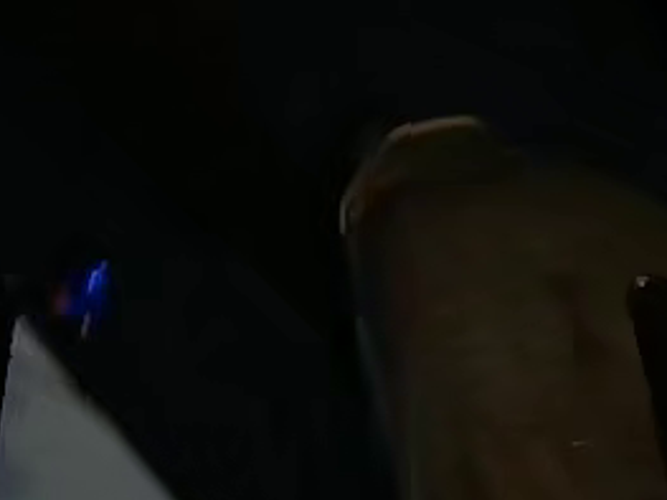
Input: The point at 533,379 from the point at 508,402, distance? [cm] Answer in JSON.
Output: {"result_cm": 0.4}
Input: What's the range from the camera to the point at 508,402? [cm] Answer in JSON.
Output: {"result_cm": 11.9}
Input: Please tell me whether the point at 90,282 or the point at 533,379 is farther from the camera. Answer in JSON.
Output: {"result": "point at 90,282"}
